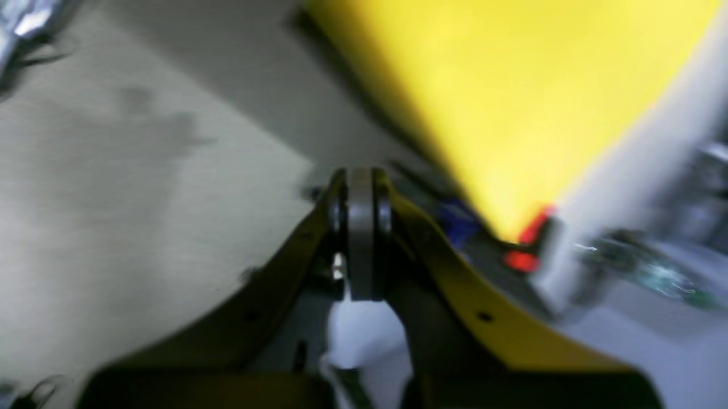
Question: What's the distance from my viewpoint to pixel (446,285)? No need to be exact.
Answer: About 66mm.

